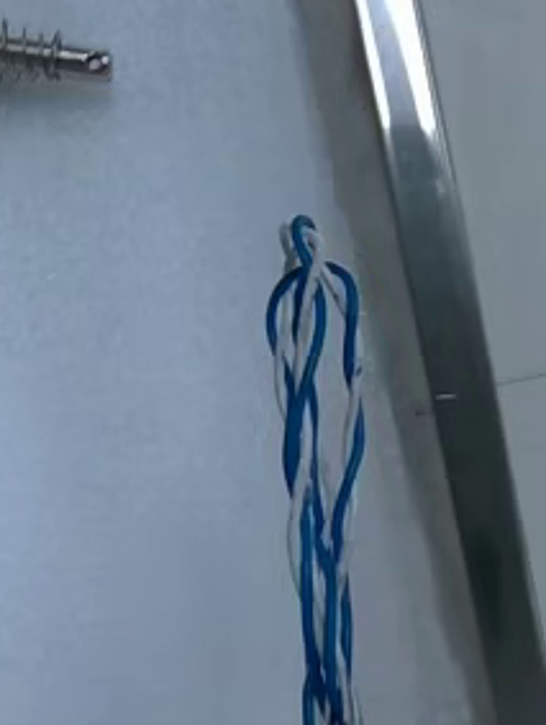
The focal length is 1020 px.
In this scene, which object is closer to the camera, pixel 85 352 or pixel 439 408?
pixel 439 408

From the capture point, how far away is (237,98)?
208mm

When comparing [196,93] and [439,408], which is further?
[196,93]

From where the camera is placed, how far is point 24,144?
20.6 cm

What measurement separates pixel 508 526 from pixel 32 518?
9.4 cm

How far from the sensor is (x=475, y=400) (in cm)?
18.1

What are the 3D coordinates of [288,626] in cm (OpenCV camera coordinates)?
(0.3, 5.5, 20.7)

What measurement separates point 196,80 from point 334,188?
0.033 meters

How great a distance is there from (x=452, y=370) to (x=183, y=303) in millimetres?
57

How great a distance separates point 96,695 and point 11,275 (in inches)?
3.37

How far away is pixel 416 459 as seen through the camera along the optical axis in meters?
0.198

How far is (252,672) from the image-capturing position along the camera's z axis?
0.675 ft

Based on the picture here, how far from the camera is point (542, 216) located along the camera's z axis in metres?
0.214

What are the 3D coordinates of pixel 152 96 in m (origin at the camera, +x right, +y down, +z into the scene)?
(-0.023, -0.050, 0.207)

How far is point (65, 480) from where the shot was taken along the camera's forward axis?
20.5 centimetres

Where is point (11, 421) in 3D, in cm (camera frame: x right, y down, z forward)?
(-5.1, 1.2, 20.4)

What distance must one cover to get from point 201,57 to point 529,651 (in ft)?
0.427

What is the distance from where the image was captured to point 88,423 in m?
0.205

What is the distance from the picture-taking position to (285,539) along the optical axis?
0.207m

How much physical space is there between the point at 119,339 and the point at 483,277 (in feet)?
0.248

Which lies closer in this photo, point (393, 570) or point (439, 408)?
point (439, 408)
